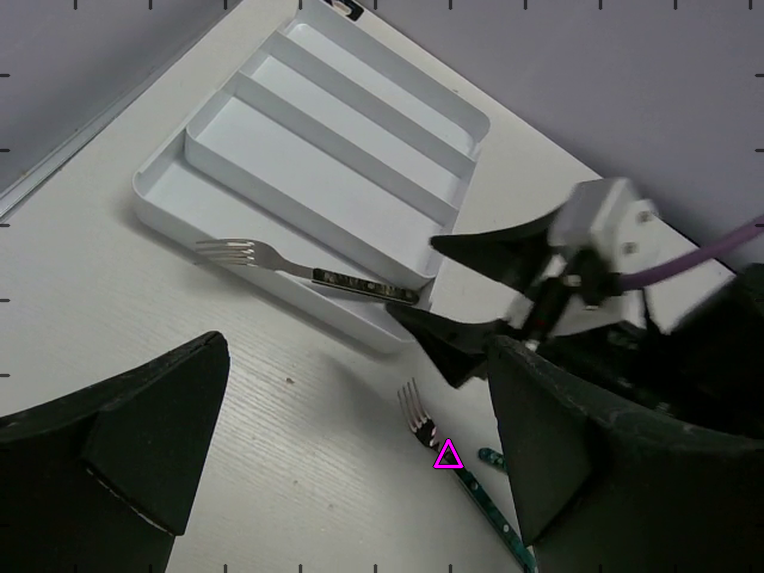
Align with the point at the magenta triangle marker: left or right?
Right
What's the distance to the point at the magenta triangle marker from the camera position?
About 42.3cm
